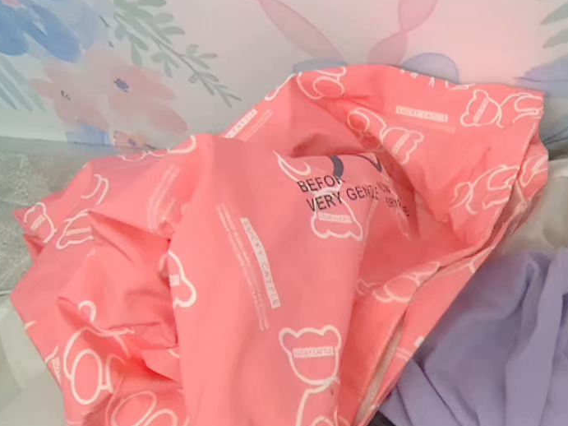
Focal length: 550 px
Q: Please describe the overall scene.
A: A coral-pink fabric item printed with white bear outlines and some lettering lies in a loose heap. Lavender fabric is visible at the lower right, and whitish material lies around the heap. Behind them is a pale surface with a pastel floral design.
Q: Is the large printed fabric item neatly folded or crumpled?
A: The large printed fabric item is crumpled and loosely bunched.
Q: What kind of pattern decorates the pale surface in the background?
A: The pale background surface is decorated with flowers and leaves in soft pastel colours.
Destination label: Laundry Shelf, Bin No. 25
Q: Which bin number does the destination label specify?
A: The destination label specifies bin number 25.
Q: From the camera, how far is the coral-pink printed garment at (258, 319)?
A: Around 10.0 in.
